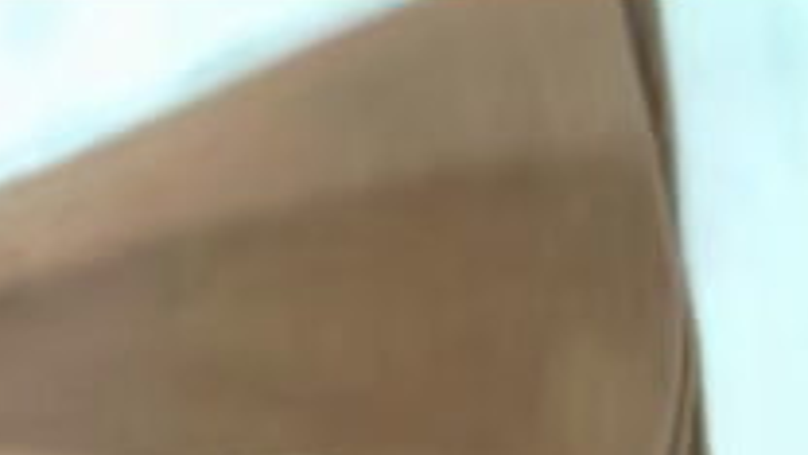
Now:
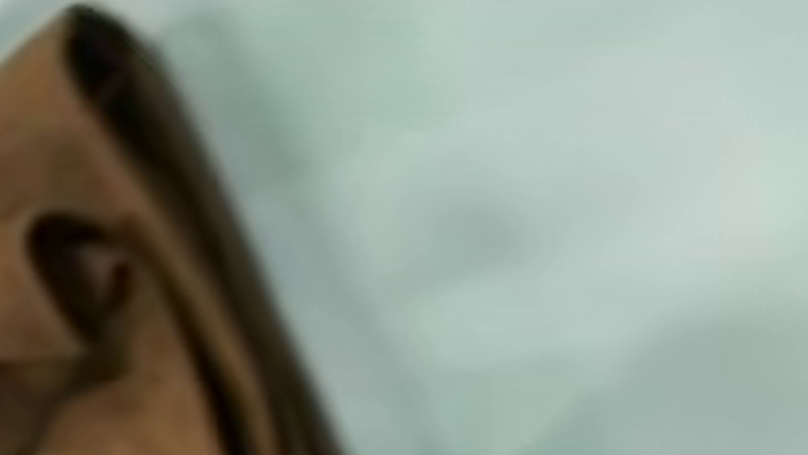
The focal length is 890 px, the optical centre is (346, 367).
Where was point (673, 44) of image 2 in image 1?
out of view
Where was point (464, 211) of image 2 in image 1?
out of view
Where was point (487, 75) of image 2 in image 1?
out of view
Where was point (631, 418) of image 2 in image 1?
out of view
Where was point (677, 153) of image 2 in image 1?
out of view
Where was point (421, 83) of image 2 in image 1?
out of view
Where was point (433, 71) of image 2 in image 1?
out of view
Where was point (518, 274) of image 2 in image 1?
out of view
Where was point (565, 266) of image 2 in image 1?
out of view
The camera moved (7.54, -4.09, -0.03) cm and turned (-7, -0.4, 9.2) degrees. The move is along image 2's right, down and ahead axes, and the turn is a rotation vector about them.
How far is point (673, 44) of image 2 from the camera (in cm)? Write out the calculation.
In image 1: out of view, so can't triangulate
Depth by eye ~ 11.4 cm
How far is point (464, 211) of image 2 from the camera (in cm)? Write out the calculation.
In image 1: out of view, so can't triangulate
Depth by eye ~ 14.5 cm
